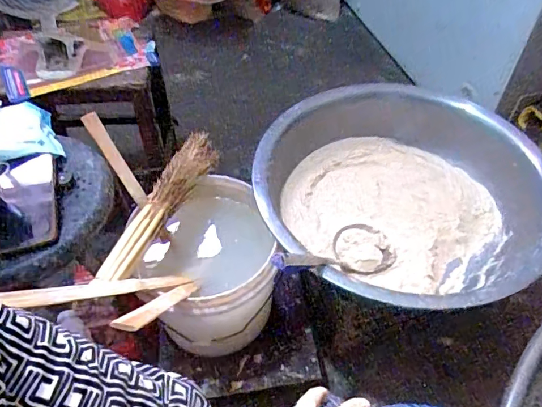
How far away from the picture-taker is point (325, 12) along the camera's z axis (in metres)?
1.871

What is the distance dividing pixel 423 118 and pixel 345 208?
1.011 ft

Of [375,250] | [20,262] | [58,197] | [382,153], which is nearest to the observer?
[20,262]

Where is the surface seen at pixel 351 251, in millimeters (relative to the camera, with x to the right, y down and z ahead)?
(146, 86, 797)

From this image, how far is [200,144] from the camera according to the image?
2.684ft

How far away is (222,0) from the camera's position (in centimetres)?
174.7

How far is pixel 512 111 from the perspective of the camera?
1243 millimetres

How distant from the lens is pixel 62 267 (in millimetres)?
619

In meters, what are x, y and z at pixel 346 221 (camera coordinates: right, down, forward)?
(0.147, 0.036, 0.861)

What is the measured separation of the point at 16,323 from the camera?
0.299 metres

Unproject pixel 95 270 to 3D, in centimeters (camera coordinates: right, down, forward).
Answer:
(-24.7, 9.5, 64.1)

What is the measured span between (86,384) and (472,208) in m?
0.792

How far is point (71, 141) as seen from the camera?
729 mm

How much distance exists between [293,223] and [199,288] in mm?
223

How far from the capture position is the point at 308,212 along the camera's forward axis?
862mm

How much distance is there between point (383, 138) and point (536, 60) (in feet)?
1.744

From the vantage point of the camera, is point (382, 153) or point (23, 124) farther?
point (382, 153)

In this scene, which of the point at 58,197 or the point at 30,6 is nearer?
the point at 58,197

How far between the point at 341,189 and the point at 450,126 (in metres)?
0.313

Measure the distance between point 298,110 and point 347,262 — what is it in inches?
13.22

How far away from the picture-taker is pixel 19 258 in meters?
0.602

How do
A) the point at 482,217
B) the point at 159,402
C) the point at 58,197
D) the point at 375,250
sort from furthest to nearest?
the point at 482,217 > the point at 375,250 > the point at 58,197 > the point at 159,402

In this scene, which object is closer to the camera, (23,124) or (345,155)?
(23,124)
